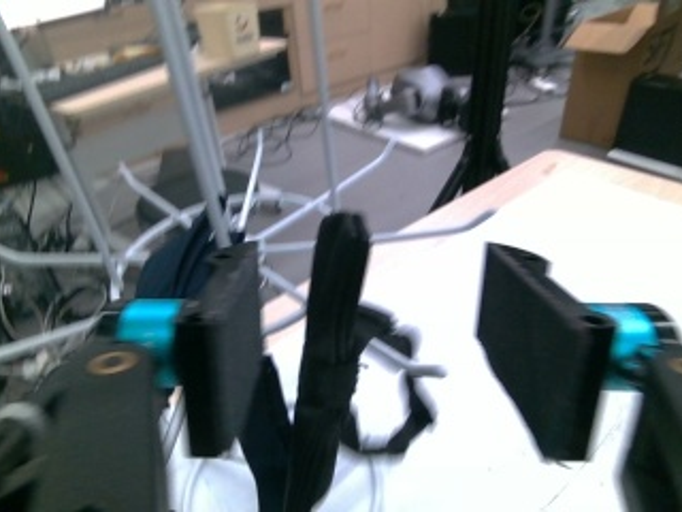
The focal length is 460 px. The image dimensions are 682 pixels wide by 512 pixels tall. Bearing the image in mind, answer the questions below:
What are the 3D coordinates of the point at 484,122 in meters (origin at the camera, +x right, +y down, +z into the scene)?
(0.445, -0.414, 1.447)

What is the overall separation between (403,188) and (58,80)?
1.32 meters

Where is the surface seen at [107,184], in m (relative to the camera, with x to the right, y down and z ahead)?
(-1.148, -0.351, 2.230)

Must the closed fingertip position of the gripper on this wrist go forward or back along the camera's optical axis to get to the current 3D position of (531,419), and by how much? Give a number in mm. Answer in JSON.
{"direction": "back", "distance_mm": 31}

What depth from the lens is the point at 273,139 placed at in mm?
2566

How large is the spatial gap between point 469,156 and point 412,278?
112.7cm

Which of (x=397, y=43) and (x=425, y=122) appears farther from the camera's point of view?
(x=397, y=43)

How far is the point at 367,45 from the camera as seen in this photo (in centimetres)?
296.2

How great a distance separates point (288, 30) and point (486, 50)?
5.141 ft

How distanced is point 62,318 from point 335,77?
218.1cm

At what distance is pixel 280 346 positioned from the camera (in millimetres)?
429

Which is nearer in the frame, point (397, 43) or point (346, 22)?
point (346, 22)

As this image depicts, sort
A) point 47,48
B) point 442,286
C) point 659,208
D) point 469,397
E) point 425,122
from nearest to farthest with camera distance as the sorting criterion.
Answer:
1. point 469,397
2. point 442,286
3. point 659,208
4. point 47,48
5. point 425,122

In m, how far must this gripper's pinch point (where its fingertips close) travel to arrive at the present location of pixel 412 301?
0.36

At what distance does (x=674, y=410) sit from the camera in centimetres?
5.6

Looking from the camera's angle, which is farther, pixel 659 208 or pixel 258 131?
pixel 258 131

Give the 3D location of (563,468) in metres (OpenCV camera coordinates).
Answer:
(0.153, 0.146, 0.321)

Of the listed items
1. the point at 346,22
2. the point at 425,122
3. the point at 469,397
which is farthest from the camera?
the point at 346,22

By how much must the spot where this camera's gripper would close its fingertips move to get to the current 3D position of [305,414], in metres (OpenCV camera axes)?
(-0.017, 0.042, 0.029)

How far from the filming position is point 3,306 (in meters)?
1.25

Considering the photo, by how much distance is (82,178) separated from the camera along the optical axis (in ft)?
5.21

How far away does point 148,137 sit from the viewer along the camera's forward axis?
1.73 m

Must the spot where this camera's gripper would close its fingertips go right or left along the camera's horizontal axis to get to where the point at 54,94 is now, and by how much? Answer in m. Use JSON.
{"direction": "left", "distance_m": 0.765}

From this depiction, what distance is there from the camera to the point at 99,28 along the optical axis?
1.98 m

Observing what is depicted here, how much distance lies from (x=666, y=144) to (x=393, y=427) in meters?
2.09

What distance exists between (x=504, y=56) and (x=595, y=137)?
41.58 inches

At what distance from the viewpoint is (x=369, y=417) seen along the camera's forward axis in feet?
1.19
